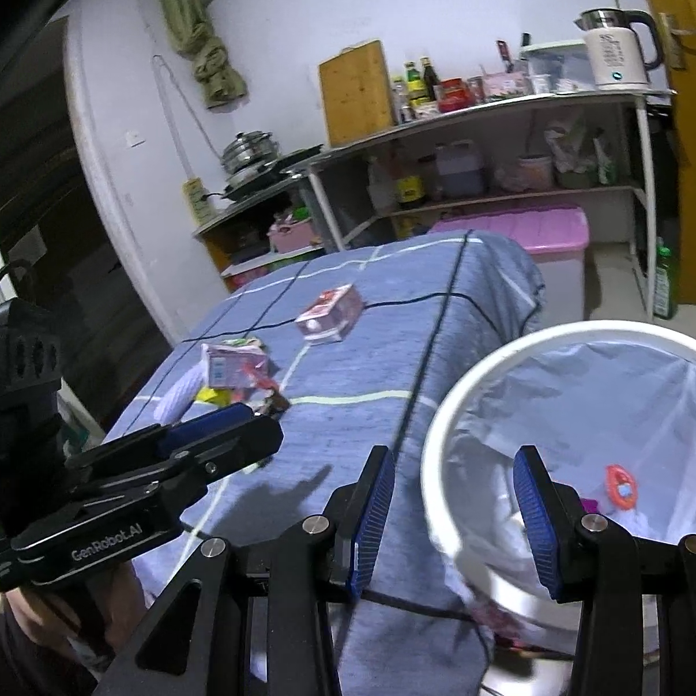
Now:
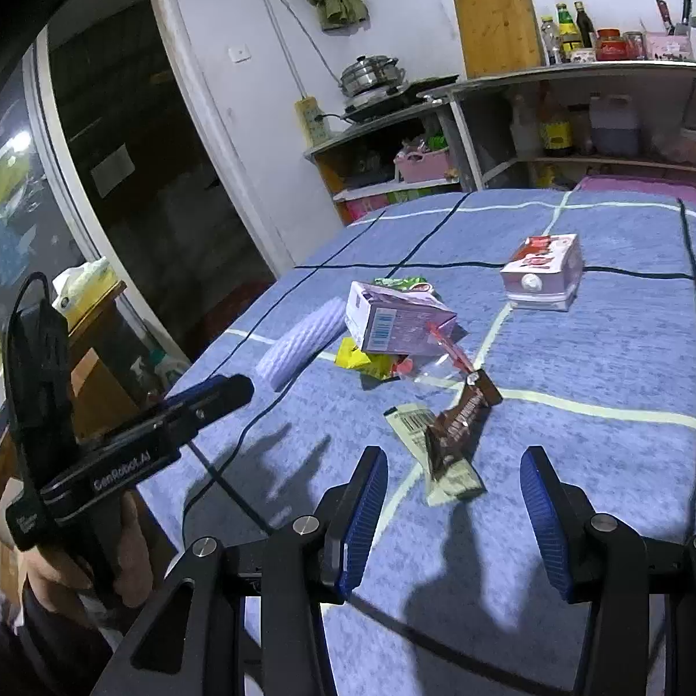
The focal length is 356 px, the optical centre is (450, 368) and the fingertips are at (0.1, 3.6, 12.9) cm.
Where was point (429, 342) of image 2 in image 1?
[250, 377]
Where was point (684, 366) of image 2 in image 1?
[408, 358]
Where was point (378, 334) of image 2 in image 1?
[216, 375]
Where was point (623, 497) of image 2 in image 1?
[346, 447]
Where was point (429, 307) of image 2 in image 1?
[248, 354]
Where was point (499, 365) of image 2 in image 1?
[292, 385]
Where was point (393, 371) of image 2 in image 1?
[231, 400]
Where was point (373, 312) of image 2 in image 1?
[211, 361]
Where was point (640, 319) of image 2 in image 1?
[388, 334]
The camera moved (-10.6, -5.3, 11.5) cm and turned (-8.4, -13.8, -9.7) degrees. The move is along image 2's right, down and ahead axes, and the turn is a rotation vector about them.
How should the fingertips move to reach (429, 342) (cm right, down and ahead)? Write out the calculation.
In image 1: (250, 377)
Lens distortion: too large to triangulate
Depth by eye: about 26.0 cm
Right of the camera = (x - centre x) * depth / focal length = (429 - 450) * 26.0 / 356 = -1.5 cm
Down from the camera = (y - centre y) * depth / focal length = (342 - 368) * 26.0 / 356 = -1.9 cm
Offset = (right, down, depth) - fingertips = (-1.5, -1.9, 26.0) - (0.1, 3.6, 12.9) = (-1.6, -5.5, 13.1) cm
Between the fingers? no
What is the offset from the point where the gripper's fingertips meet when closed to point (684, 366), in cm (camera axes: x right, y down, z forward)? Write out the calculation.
In image 1: (408, 358)
Lens distortion: too large to triangulate
Depth by eye: about 19.3 cm
Right of the camera: about 15.0 cm
Down from the camera: about -0.1 cm
Offset = (right, down, depth) - fingertips = (15.0, -0.1, 19.3) - (0.1, 3.6, 12.9) = (14.9, -3.7, 6.4) cm
Between the fingers? no
